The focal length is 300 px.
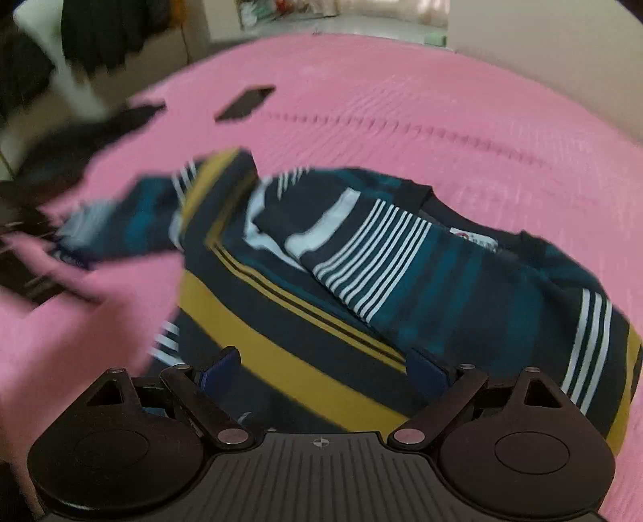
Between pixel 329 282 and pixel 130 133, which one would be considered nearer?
pixel 329 282

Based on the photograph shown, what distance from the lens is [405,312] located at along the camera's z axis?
0.205 m

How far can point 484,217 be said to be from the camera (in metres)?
0.253

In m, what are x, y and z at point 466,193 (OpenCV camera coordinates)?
(0.152, -0.082, 0.273)

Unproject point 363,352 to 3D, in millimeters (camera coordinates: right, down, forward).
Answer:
(29, 55, 195)

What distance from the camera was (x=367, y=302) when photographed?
21.2 centimetres

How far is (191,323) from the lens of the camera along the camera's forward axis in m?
0.224

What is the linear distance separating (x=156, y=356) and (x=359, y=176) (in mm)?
258

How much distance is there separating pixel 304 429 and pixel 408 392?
72mm

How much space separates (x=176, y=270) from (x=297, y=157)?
19.0 centimetres

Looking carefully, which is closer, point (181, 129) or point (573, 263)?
point (573, 263)

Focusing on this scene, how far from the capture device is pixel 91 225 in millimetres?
333

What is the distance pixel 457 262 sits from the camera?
8.78 inches

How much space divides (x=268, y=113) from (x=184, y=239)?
0.272 m

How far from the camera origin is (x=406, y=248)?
236 mm

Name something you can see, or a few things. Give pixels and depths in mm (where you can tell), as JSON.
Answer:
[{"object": "doorway", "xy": [342, 15]}, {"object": "dark phone", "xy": [244, 103], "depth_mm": 467}, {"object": "pink bed", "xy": [402, 100], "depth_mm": 407}, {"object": "striped sweater", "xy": [361, 273], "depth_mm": 227}]

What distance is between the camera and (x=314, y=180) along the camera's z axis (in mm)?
293

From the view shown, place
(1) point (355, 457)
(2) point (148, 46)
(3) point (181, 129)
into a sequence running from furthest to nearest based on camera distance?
(2) point (148, 46), (3) point (181, 129), (1) point (355, 457)
